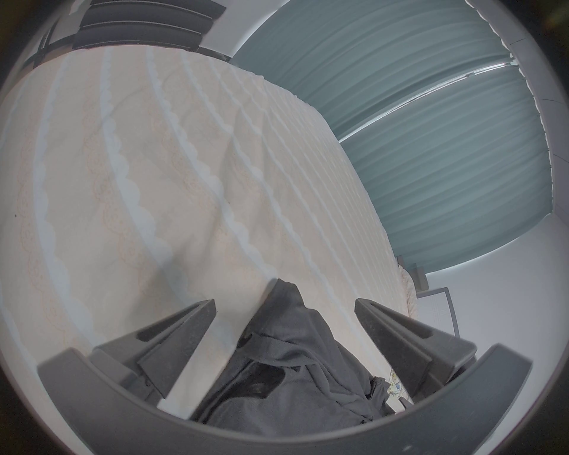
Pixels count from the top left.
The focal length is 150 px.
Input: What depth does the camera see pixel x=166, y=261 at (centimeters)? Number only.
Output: 9.9
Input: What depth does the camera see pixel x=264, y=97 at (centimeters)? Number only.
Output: 34.3
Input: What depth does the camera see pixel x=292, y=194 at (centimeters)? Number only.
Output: 25.9
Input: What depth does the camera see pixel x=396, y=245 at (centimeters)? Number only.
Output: 146.9
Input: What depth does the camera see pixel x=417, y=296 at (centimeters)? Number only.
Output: 124.7
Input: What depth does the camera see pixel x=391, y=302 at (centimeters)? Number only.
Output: 59.0
